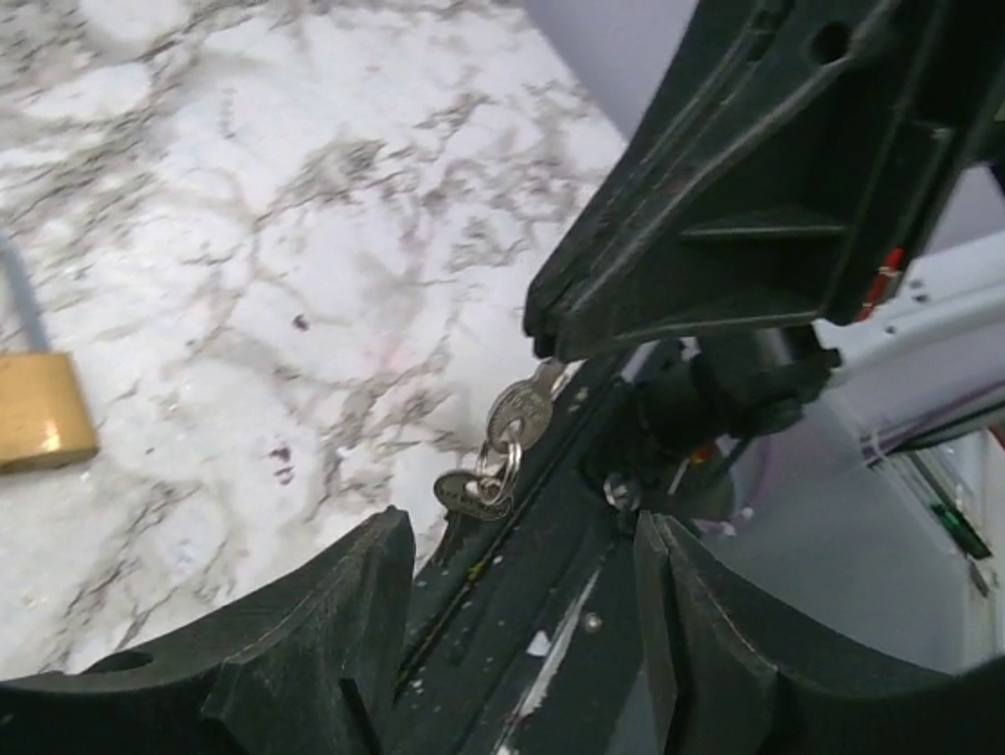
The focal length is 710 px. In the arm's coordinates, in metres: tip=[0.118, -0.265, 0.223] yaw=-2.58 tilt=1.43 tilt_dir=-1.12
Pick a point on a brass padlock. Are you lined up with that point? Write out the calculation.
Brass padlock: pixel (31, 413)
Where the gripper would land if it went straight down: (220, 685)
Error right in the picture ≈ -0.097 m
Error up in the picture ≈ 0.087 m
Picture right, in the arm's axes = (cos(yaw), sin(yaw)) = (cos(-2.58), sin(-2.58)) = (-0.846, -0.533)
Picture up, in the arm's axes = (-sin(yaw), cos(yaw)) = (0.533, -0.846)
Move = error right * picture right + error up * picture up = -0.097 * (-0.846, -0.533) + 0.087 * (0.533, -0.846) = (0.128, -0.022) m
Target = tip + move = (0.118, -0.265) + (0.128, -0.022) = (0.246, -0.287) m
Length of the move = sqrt(0.128^2 + (-0.022)^2) = 0.130 m
Lined up (within 0.02 m)? 0.130 >= 0.02, so no
